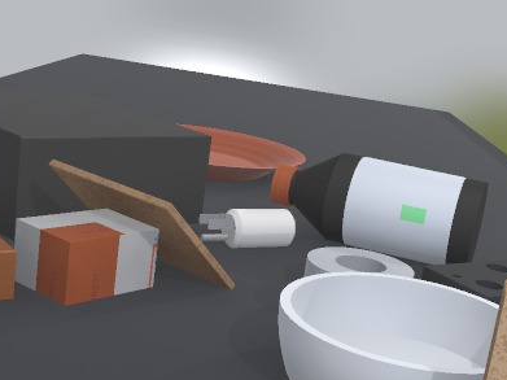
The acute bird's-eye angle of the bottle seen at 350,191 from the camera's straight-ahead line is 71 degrees.
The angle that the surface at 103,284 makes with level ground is 90 degrees.
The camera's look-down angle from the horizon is 13 degrees.
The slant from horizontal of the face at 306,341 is 86 degrees.
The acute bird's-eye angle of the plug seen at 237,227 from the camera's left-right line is 30 degrees.
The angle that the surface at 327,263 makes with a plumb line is 89 degrees.
